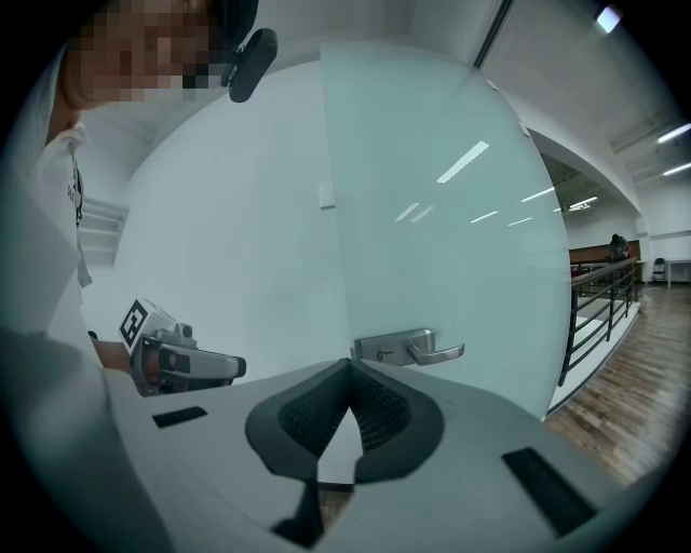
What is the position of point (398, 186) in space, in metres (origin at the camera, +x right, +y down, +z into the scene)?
(0.120, -0.213, 0.342)

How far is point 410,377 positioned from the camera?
7.4 cm

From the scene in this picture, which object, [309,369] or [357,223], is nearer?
[309,369]

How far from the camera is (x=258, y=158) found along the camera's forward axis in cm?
49.7

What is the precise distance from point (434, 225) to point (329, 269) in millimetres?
309

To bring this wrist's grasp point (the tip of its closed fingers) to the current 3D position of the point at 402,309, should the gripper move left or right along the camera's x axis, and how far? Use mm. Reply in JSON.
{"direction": "right", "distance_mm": 123}

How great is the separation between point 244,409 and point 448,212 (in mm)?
461

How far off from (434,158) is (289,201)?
45.5 centimetres

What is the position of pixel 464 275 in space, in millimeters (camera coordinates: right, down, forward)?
(280, -4, 341)

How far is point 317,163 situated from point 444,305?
1.921 ft

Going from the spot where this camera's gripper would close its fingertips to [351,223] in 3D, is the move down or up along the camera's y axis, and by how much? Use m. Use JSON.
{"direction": "up", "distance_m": 0.168}

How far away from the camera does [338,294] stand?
1.575ft

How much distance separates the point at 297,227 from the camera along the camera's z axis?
0.492 meters

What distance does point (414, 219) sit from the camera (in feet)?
1.109

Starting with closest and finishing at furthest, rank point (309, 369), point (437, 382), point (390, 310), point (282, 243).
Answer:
point (437, 382)
point (309, 369)
point (390, 310)
point (282, 243)

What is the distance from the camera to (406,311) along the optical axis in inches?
13.08

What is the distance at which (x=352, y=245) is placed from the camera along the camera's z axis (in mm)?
331

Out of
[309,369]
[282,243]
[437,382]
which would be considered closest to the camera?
[437,382]

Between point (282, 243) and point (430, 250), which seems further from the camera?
point (282, 243)

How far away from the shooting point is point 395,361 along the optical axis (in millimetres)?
320

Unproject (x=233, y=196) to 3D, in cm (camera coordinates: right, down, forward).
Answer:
(-41.9, -30.2, 49.2)

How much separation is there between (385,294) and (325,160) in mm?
501

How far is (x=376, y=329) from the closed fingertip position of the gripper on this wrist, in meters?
0.240

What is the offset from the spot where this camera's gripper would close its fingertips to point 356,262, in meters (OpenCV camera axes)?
(0.026, -0.083, 0.224)

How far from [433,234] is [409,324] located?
208mm

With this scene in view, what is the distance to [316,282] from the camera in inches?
18.98

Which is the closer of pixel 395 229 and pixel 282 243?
pixel 395 229
